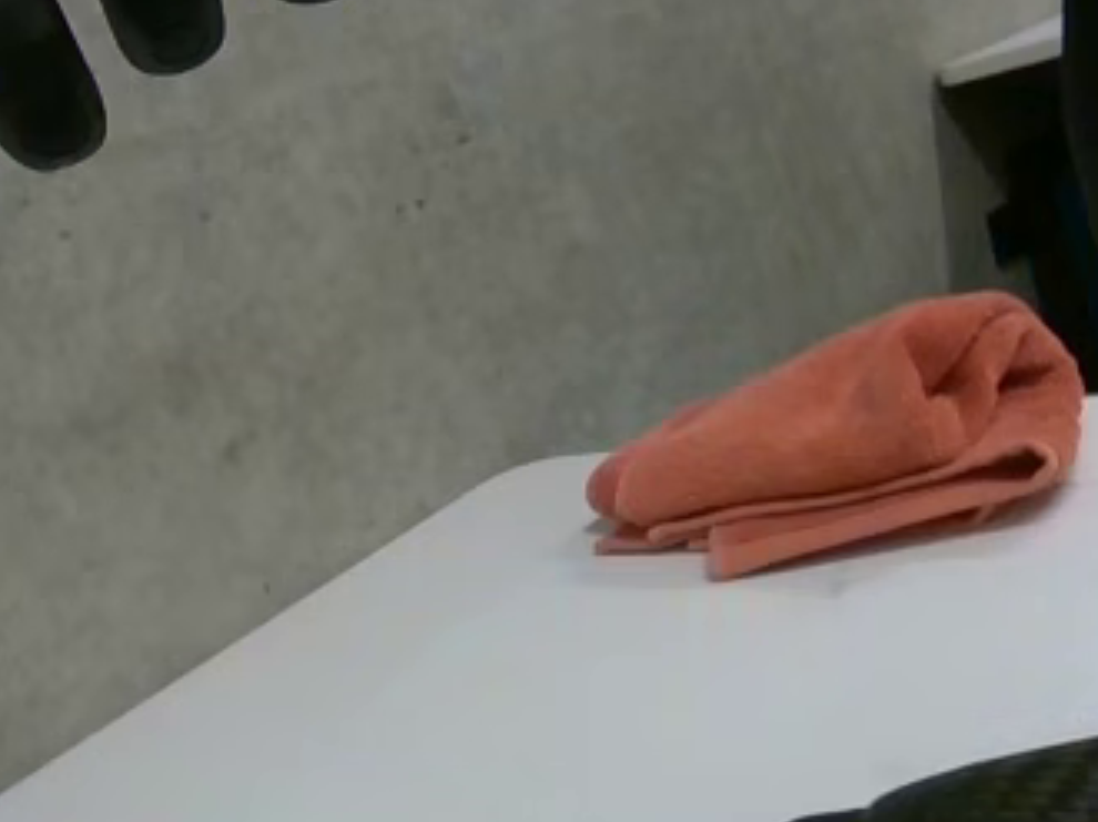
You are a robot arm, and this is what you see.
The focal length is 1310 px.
Query: How far from the camera would you say the towel at pixel (936,414) is? Tell me briefly.
Result: Around 24.0 inches.
Query: What is the maximum extent of the towel at pixel (936,414)? Tell me briefly.
Result: Estimated 10.5 inches.
